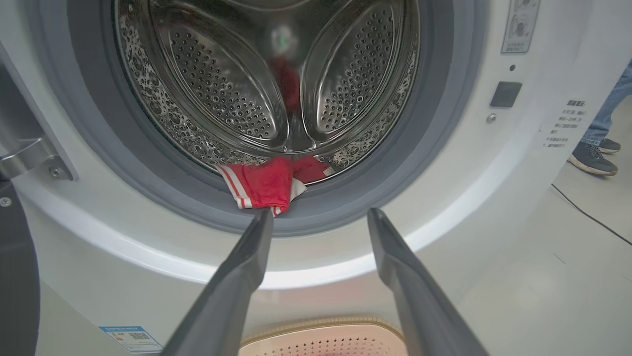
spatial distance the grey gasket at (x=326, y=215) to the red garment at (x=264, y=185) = 0.070m.
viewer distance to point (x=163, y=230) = 0.231m.
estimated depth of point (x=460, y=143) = 0.206m.
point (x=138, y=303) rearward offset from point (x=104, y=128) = 0.112m.
